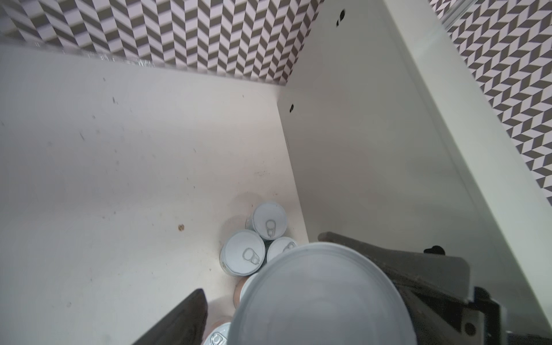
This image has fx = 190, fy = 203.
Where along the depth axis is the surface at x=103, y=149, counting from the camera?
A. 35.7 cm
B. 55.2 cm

A. 35.7 cm

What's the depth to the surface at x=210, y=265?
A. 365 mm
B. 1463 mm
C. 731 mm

A. 365 mm

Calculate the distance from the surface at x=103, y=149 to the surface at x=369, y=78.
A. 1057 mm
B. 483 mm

B. 483 mm

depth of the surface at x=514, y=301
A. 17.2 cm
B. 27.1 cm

A. 17.2 cm

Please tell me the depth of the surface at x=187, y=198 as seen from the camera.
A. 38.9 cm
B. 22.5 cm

A. 38.9 cm

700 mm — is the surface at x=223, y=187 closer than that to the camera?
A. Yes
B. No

A. Yes

